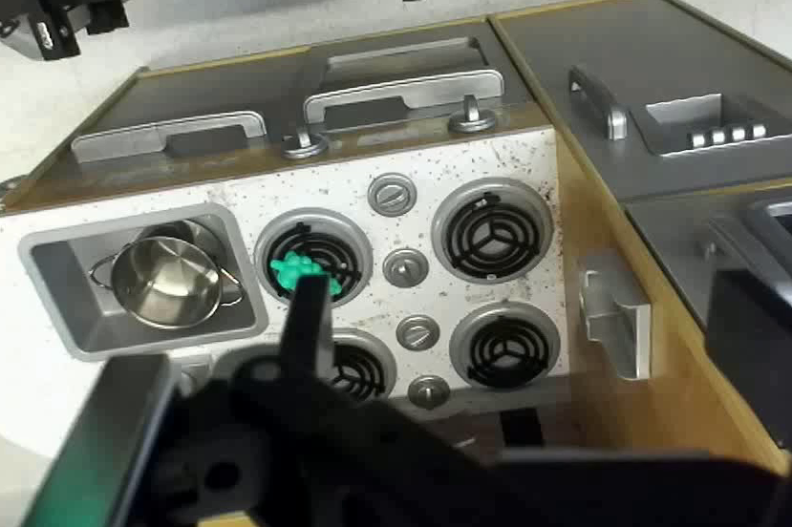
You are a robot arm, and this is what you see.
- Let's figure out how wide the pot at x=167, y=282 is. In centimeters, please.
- 12.9 centimeters
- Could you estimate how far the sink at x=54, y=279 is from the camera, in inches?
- 32.2 inches
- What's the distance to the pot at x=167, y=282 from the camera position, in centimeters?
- 83.1 centimeters
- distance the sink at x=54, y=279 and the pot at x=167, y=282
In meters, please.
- 0.127 meters
